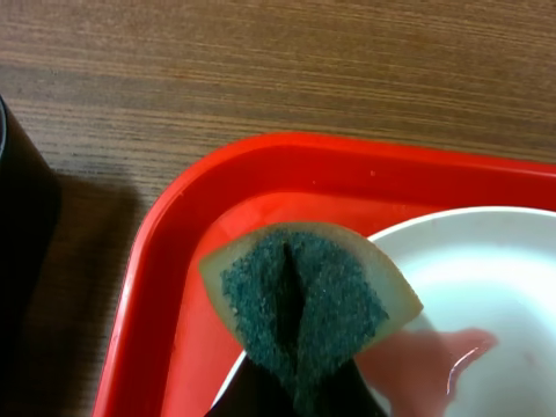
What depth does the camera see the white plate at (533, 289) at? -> 4.8 in
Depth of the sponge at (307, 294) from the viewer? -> 2.9 in
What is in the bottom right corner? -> A white plate
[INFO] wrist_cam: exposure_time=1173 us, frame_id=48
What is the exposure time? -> The exposure time is 1173 us.
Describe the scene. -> A dark gripper holds a folded sponge with a dark green scouring side above a red tray. A white plate with a reddish patch sits in the tray, which rests on a brown wood-grain surface. Part of a black object is visible at the left edge.
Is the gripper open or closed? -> The gripper is closed around what it is holding.
